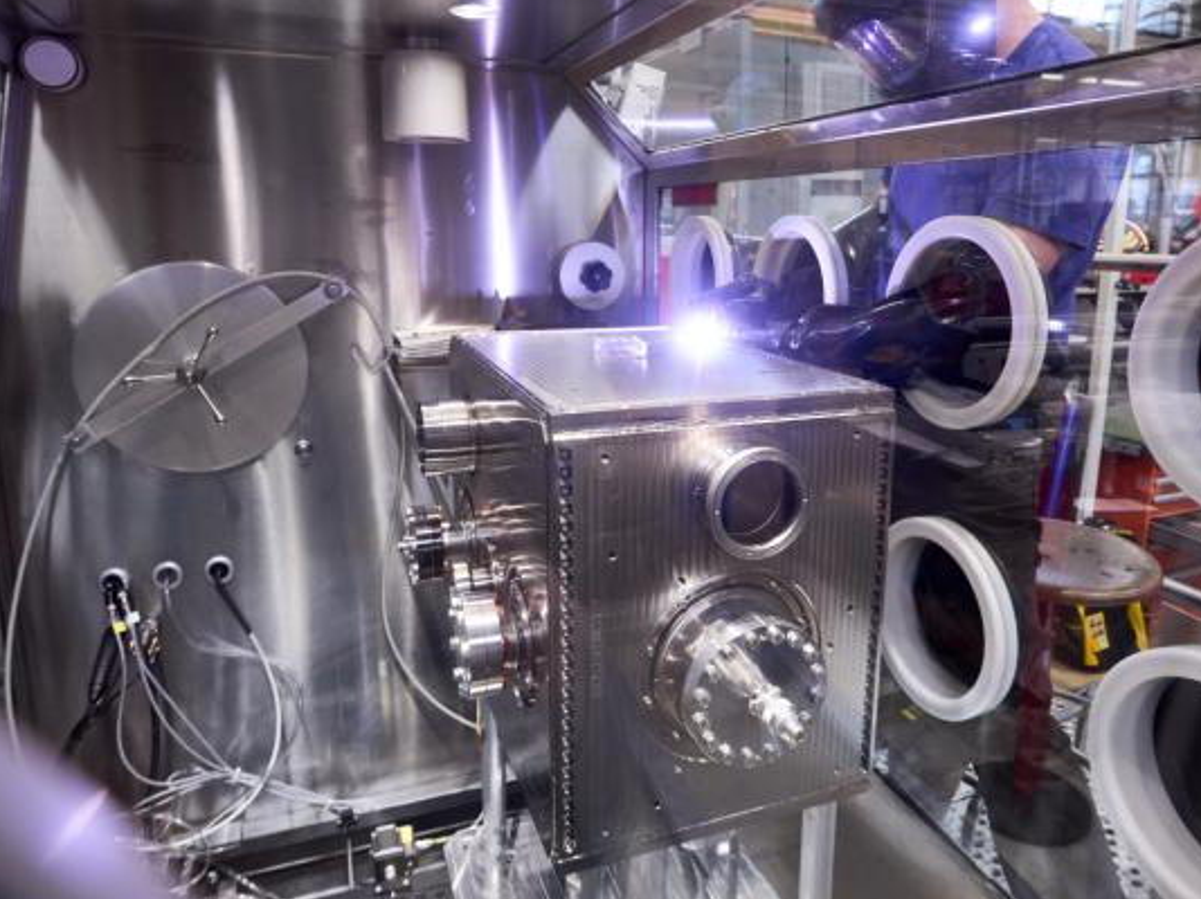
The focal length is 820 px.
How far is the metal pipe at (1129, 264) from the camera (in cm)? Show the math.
Edge pixels: (1093, 262), (1171, 262)
Real span ≈ 8.1 cm
Apparent span = 1171 - 1093 = 78 px
Depth = focal length · real span / apparent span = 820 · 8.1 / 78 = 85.2 cm
